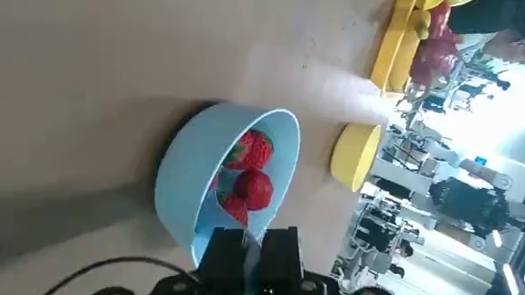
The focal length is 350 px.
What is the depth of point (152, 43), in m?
0.181
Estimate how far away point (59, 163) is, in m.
0.160
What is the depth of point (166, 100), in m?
0.204
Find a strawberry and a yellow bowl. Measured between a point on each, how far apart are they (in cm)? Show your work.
Strawberry: pixel (254, 186), depth ≈ 24.7 cm
Yellow bowl: pixel (355, 147), depth ≈ 53.6 cm
Gap in the image plane ≈ 13.5 cm
Depth gap = 53.6 - 24.7 = 28.9 cm
Distance = √(gap in the image plane² + depth gap²) = √(13.5² + 28.9²) = 31.9 cm
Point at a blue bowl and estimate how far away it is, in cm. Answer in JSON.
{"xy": [189, 211], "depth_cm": 18.9}
